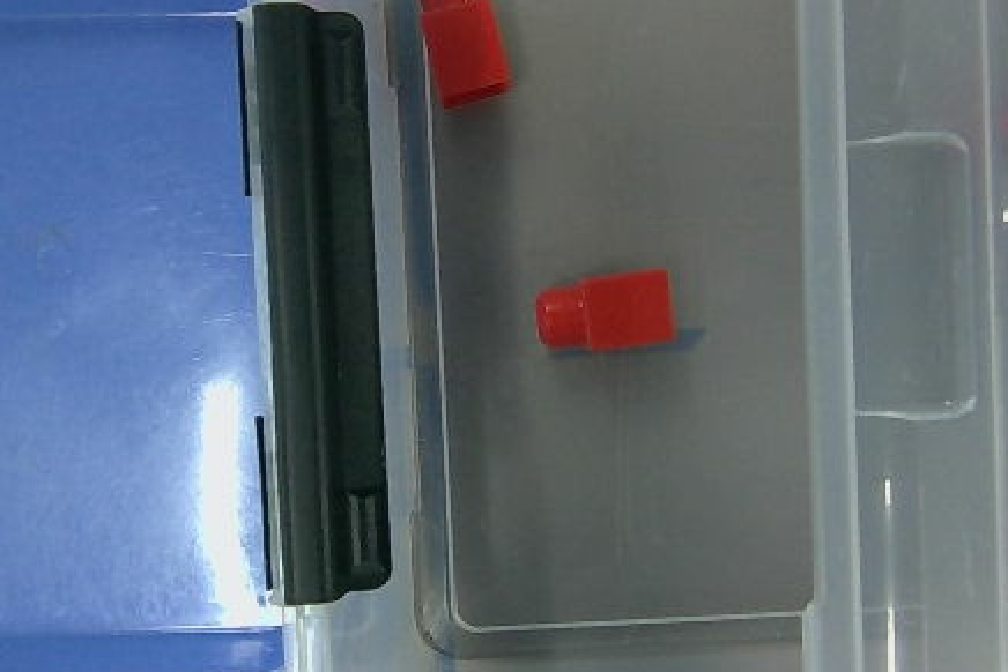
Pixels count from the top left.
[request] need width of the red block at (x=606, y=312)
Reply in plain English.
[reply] Around 32 mm across.
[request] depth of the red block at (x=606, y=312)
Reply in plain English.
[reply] About 456 mm from the camera.
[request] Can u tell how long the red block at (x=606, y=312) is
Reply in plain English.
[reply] 59 mm end to end.
